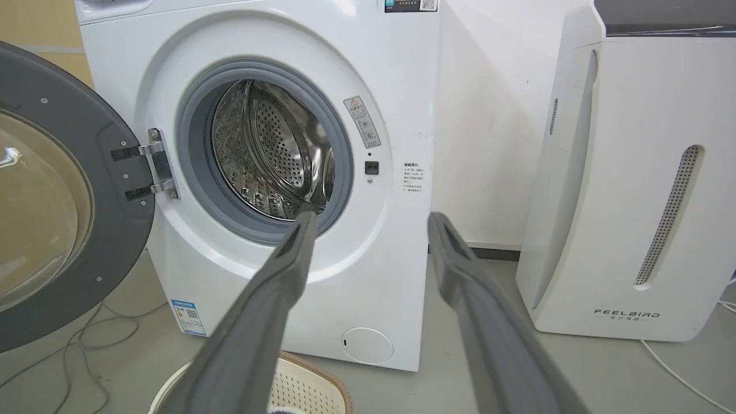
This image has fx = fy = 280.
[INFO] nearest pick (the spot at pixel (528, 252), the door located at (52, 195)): door located at (52, 195)
